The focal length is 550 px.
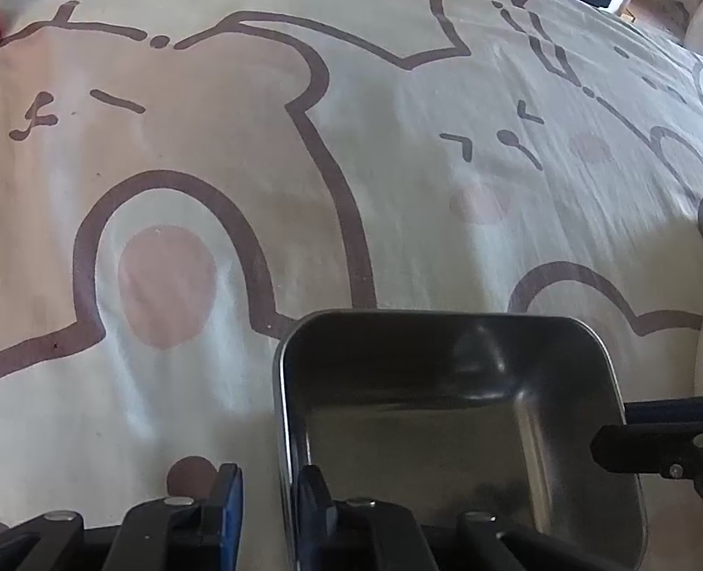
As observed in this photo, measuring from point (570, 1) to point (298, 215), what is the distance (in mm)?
493

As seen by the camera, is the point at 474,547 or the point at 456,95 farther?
the point at 456,95

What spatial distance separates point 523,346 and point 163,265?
15.1cm

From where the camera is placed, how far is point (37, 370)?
0.185 m

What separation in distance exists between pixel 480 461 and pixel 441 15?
1.177 ft

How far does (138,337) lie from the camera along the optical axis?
8.06 inches

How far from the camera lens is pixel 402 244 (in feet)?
0.869

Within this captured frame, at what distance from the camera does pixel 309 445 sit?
193mm

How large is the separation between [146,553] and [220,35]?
330mm

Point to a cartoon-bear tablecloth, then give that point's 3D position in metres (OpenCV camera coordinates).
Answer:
(198, 147), at (-0.076, -0.072, 0.266)

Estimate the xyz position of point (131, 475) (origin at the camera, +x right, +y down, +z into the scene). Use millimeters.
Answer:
(-79, 68, 176)

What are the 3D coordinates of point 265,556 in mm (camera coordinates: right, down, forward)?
(-29, 96, 174)

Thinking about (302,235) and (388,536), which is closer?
(388,536)

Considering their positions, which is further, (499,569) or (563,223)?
(563,223)

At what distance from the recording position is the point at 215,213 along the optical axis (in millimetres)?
247

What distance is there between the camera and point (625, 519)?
158mm

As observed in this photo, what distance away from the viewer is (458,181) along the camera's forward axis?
0.301 m

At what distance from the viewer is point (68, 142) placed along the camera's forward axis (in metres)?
0.248
